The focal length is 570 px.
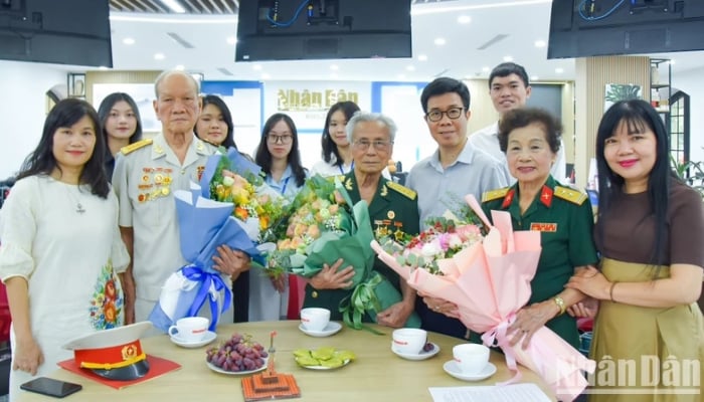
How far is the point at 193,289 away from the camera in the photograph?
2090mm

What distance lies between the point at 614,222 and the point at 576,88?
9211 millimetres

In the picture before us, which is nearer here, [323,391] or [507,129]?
[323,391]

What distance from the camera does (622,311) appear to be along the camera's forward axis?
6.28 feet

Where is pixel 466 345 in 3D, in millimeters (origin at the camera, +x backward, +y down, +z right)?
(-1710, 434, 343)

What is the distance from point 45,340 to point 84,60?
3.23 meters

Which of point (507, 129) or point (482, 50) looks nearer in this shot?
point (507, 129)

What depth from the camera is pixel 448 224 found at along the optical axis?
191cm

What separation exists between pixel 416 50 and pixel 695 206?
856 centimetres

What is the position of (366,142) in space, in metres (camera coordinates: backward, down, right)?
(-2.50, -0.26, 0.06)

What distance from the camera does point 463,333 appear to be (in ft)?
8.11

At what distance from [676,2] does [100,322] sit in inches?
173

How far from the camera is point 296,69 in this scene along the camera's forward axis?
12.4 m

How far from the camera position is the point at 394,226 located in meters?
2.46

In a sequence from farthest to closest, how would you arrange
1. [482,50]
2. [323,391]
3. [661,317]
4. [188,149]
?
[482,50] → [188,149] → [661,317] → [323,391]

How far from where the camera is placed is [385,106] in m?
14.6

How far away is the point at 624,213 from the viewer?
6.35ft

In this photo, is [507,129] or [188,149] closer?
[507,129]

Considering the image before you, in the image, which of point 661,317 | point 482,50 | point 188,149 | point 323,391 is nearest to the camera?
point 323,391

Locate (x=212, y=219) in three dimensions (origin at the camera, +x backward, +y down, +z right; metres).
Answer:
(-2.08, 0.07, -0.51)

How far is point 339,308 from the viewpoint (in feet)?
7.36

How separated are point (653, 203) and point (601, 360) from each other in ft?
1.87

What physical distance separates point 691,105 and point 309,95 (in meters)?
9.00
